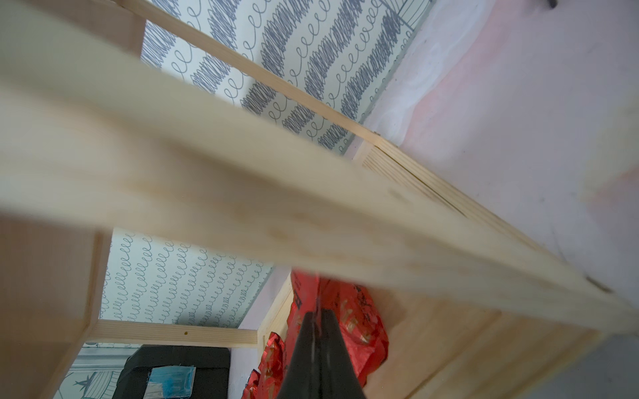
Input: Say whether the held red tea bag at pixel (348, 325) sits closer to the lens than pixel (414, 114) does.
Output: Yes
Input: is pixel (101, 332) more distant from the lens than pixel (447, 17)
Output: Yes
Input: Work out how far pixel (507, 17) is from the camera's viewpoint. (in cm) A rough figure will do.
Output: 15 centimetres
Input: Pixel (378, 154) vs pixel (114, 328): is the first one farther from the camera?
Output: No
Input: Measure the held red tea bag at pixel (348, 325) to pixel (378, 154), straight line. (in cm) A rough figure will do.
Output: 12 centimetres
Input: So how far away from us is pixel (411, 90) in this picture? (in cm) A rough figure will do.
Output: 22 centimetres
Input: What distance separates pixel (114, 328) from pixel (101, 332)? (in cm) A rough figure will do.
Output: 1 centimetre
